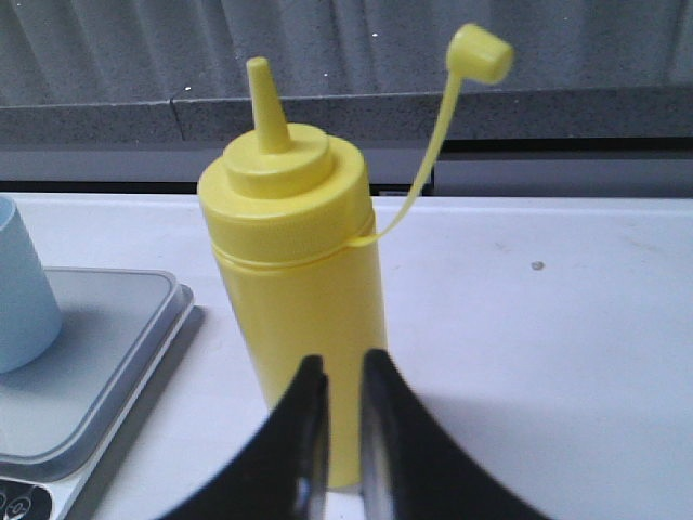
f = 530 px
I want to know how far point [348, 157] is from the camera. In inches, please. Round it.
8 in
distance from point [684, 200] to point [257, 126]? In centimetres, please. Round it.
38 cm
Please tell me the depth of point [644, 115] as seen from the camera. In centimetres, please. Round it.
39 cm
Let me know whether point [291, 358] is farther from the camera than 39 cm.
no
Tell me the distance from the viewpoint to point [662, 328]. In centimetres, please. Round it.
32 cm
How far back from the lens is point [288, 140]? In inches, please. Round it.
7 in
